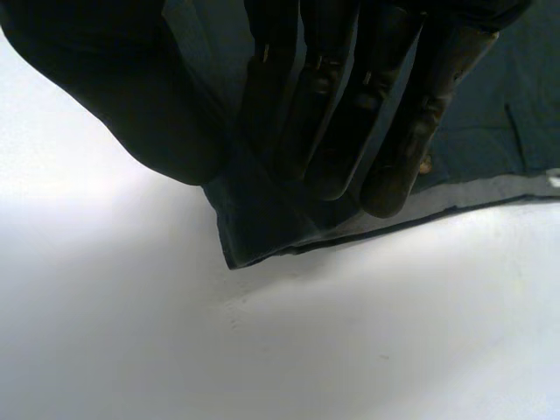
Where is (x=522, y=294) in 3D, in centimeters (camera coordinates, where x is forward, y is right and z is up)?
(22.2, 16.0, -5.7)

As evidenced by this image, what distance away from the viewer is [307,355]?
21.0 cm

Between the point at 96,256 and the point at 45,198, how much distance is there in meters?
0.055

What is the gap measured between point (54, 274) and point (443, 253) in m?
0.251

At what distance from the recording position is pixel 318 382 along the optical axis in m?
0.207

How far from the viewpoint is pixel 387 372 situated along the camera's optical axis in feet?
0.686

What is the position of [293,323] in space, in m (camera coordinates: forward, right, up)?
(0.214, 0.010, -0.072)

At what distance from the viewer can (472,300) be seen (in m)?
0.218

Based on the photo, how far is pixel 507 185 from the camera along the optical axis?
0.237 m

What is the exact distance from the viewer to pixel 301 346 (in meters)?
0.211

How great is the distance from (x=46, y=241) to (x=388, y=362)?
0.232 metres

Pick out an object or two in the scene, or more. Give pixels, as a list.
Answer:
- shorts [263,233]

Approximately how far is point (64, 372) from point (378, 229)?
21.4 centimetres

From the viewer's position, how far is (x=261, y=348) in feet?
0.692

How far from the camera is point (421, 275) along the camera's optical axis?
0.220 m
